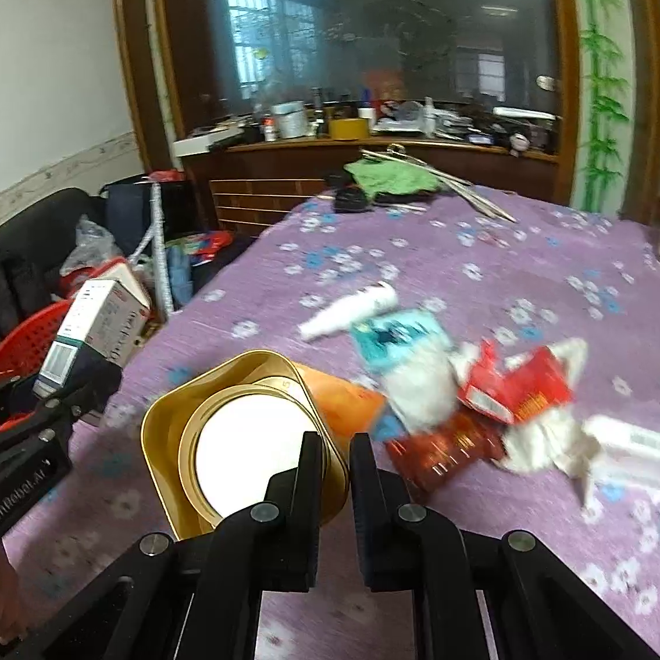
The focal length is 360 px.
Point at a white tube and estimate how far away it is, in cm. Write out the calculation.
Location: (348, 312)
Edge pixels: (299, 334), (395, 291)
Span in the image = √((395 − 299)² + (334 − 291)²) = 105 px
Actual span ≈ 10.1 cm
Distance from the camera = focal length × actual span ÷ span in the image = 360 × 10.1 ÷ 105 = 34.6 cm
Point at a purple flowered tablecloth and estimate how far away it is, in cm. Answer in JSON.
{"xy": [569, 274], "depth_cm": 38.5}
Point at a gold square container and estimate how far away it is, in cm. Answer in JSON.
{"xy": [226, 431], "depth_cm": 12.4}
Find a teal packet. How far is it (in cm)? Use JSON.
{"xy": [400, 330], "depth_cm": 29.9}
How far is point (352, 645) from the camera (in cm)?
13.8
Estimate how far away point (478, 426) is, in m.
0.206
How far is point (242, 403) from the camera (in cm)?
12.9
